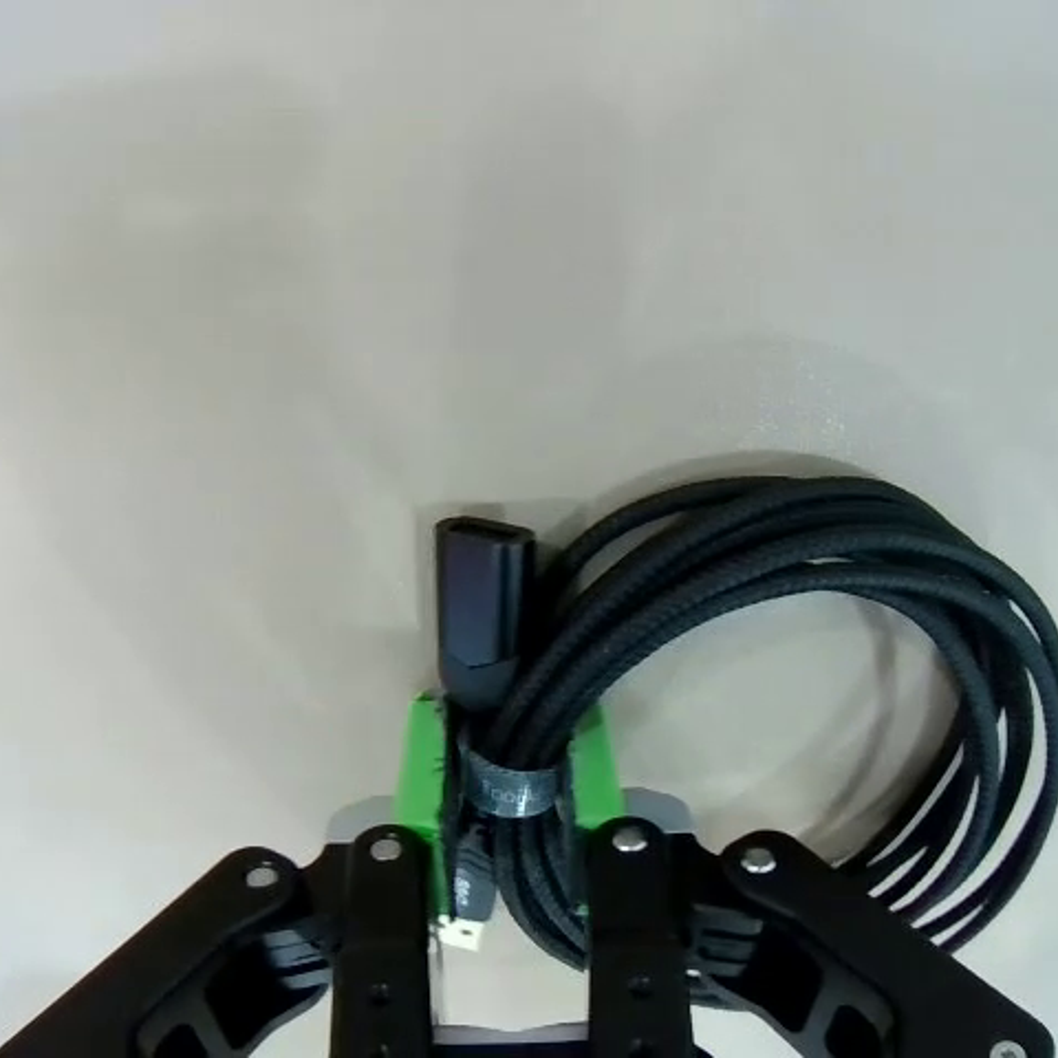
- Compute the real length of the plug at (474,594).
- 3.2 cm
- Set the gripper width for the plug at (474,594): how wide is it?
- 1.4 cm
